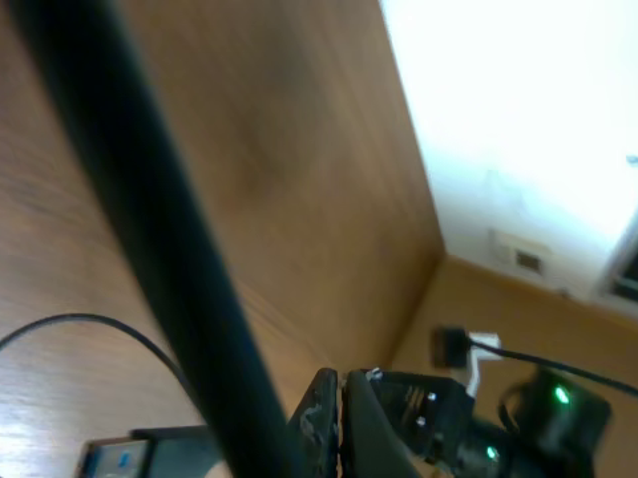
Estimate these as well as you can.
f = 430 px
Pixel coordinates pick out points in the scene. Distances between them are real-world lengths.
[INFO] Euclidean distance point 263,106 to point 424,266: 27.8 inches.
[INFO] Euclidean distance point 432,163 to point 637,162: 13.4 inches.
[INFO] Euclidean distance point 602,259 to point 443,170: 14.2 inches.
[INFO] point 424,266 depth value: 41.0 inches.
